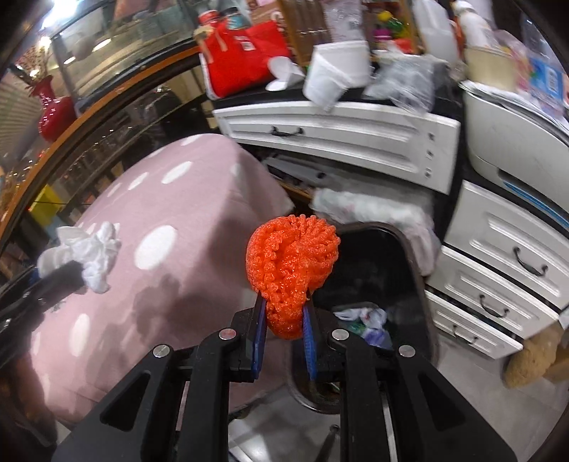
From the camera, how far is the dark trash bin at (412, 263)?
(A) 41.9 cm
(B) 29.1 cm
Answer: B
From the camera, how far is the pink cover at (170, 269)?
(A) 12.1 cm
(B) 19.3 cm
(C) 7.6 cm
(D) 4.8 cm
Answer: B
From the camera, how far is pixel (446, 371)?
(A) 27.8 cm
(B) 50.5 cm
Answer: B
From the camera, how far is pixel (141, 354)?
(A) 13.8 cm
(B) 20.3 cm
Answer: A
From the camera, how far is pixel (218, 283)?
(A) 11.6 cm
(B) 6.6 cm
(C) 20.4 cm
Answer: C
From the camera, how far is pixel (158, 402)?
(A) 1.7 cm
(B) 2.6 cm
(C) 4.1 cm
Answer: C
